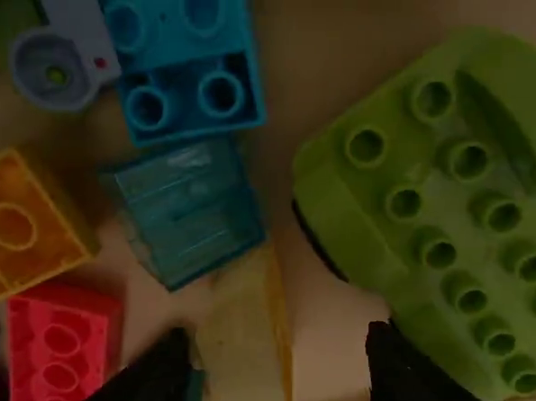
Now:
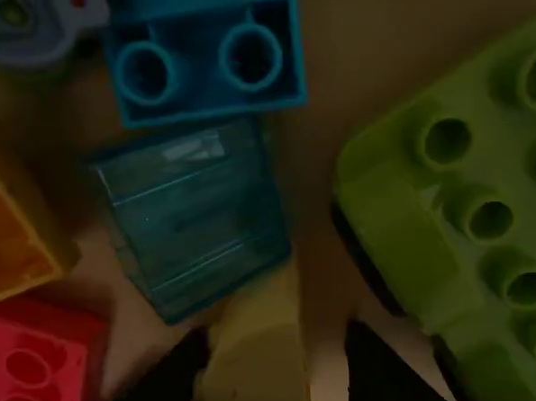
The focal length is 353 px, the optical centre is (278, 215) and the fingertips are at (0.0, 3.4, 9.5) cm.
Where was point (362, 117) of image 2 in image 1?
[316, 128]
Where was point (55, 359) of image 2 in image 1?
[82, 331]
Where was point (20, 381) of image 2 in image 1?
[56, 351]
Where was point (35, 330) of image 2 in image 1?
[66, 307]
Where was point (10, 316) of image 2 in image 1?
[46, 297]
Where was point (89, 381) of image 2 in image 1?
[110, 349]
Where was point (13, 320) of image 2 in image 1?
[49, 300]
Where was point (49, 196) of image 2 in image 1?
[74, 201]
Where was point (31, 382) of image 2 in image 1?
[64, 351]
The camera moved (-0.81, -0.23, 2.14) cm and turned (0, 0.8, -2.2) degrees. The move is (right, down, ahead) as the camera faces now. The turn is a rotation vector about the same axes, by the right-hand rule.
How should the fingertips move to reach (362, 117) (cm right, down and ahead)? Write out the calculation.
Same point in image 1: (316, 128)
Lens distortion: small
Corrected for the turn = (316, 128) rotated by (0, -0.8, 2.2) degrees = (314, 130)
Parallax in x = 314 - 362 = -48 px
Pixels from centre = 314 - 278 = 36 px
Depth = (focal length * move right - pixels from centre * move ahead) / parallax = (353 * (-0.81) - 36 * 2.14) / (-48) = (-285.93 - 77.04) / (-48) = -362.97 / (-48) = 7.6 cm
Right of the camera = (x - centre x) * depth / focal length = (362 - 278) * 7.6 / 353 = 1.8 cm
Down from the camera = (y - centre y) * depth / focal length = (117 - 215) * 7.6 / 353 = -2.1 cm
From the fingertips = (right, down, depth) - fingertips = (1.8, -2.1, 7.6) - (0.0, 3.4, 9.5) = (1.8, -5.5, -1.9) cm
If I closed now, would that point be between the fingertips? no
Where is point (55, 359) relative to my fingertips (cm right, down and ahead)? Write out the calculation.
Same point in image 1: (82, 331)
Lens distortion: small
Corrected for the turn = (82, 331) rotated by (0, -0.8, 2.2) degrees = (71, 324)
Parallax in y = 324 - 359 = -35 px
Pixels from centre = 324 - 215 = 109 px
Depth = (focal length * move down - pixels from centre * move ahead) / parallax = (353 * (-0.23) - 109 * 2.14) / (-35) = (-81.19 - 233.26) / (-35) = -314.45 / (-35) = 9.0 cm
Right of the camera = (x - centre x) * depth / focal length = (55 - 278) * 9.0 / 353 = -5.7 cm
Down from the camera = (y - centre y) * depth / focal length = (359 - 215) * 9.0 / 353 = 3.7 cm
From the fingertips = (right, down, depth) - fingertips = (-5.7, 3.7, 9.0) - (0.0, 3.4, 9.5) = (-5.7, 0.3, -0.5) cm
If I closed now, would that point be between the fingertips? no
